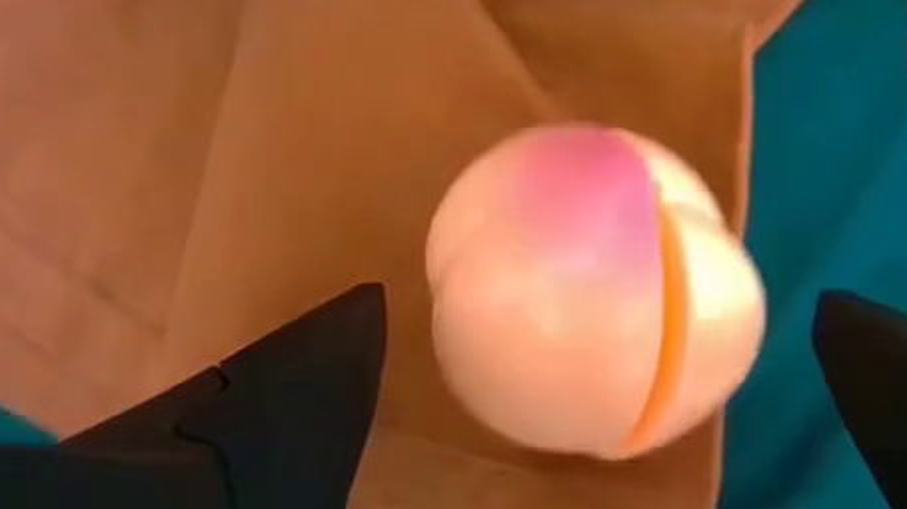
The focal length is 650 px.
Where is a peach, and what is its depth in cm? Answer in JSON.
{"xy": [596, 294], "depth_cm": 8.6}
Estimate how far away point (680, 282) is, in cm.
8.9
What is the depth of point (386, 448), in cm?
11.1
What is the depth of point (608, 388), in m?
0.088
